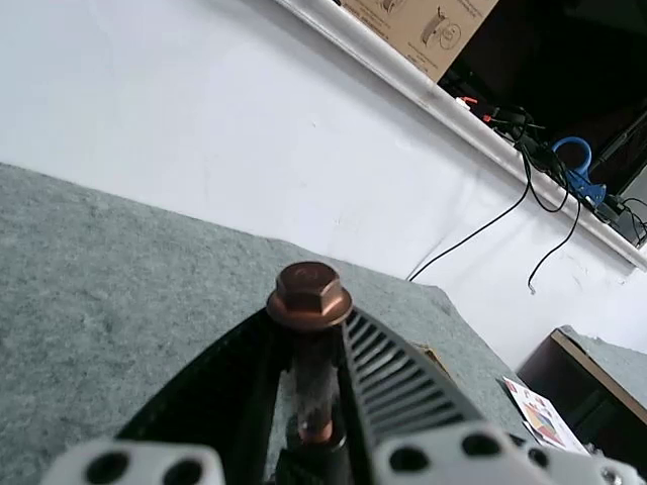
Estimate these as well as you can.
The scene depth at the spot at column 288, row 41 is 0.439 m.
Between the spot at column 78, row 131 and the bolt at pixel column 308, row 294, the one that lies farther from the camera is the spot at column 78, row 131.
The spot at column 585, row 403 is at a depth of 1.157 m.
